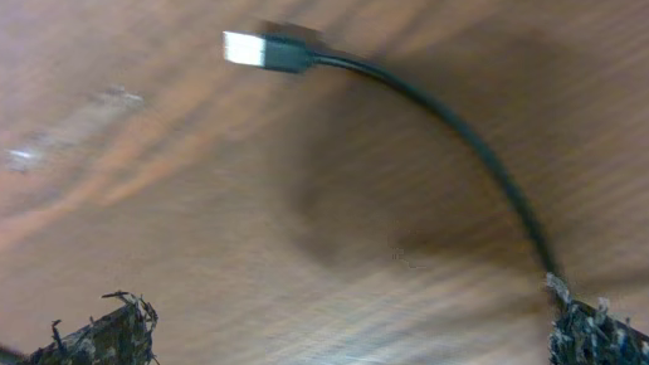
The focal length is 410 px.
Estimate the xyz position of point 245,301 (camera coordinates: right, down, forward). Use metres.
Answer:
(-0.033, 0.051, 0.173)

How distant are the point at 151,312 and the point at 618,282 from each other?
18.8 cm

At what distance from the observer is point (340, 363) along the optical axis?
15.9 cm

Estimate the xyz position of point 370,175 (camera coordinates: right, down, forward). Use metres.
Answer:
(0.019, -0.003, 0.166)

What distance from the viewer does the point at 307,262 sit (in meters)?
0.168

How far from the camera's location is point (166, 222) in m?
0.189

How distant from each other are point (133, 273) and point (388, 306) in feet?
0.385

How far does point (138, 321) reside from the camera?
9.3cm

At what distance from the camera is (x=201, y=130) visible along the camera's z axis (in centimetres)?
19.1

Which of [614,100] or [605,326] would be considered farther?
[614,100]

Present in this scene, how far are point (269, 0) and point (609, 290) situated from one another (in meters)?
0.182

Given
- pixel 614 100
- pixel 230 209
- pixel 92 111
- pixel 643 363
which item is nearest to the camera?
pixel 643 363

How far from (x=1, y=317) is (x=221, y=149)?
143mm

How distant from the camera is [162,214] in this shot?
19.0 centimetres

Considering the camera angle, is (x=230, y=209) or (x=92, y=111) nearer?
(x=230, y=209)

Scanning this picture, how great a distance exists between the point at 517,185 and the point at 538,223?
0.052 feet

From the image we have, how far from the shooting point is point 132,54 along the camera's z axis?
0.681ft

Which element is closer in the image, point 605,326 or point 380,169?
point 605,326

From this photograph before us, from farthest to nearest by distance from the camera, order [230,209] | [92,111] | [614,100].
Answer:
[92,111]
[230,209]
[614,100]

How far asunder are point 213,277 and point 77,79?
0.419 feet

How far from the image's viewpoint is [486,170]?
15.4 centimetres

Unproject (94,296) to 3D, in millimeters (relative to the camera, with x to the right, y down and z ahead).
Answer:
(-108, 54, 194)

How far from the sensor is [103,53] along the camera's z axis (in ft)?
0.698
